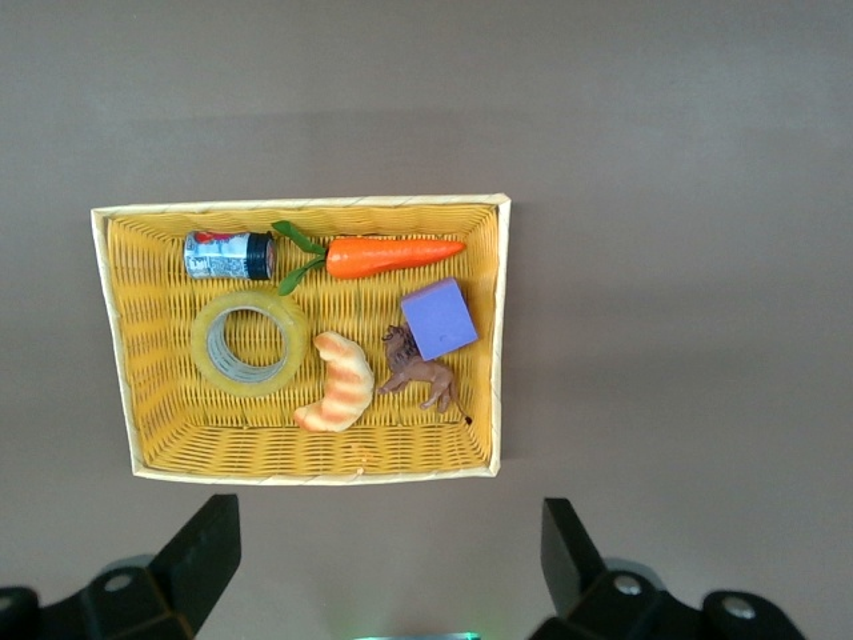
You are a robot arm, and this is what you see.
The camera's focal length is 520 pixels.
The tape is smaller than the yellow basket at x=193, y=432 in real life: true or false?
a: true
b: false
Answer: a
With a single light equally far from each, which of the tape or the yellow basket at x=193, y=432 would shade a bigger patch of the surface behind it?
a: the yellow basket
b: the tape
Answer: a
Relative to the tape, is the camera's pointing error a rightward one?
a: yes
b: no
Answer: a
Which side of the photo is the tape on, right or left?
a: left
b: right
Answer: a
